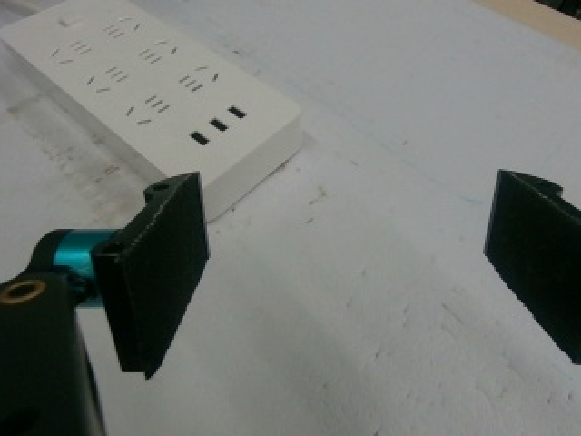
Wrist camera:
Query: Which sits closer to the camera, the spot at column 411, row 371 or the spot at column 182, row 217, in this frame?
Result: The spot at column 182, row 217 sits closer.
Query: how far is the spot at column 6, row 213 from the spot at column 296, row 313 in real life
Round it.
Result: Roughly 0.18 metres.
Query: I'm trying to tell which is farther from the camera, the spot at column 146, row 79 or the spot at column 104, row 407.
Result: That would be the spot at column 146, row 79.
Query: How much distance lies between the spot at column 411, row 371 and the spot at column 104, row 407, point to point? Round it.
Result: I get 0.14 metres.
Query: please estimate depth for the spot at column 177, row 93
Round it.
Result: Its depth is about 0.24 metres.
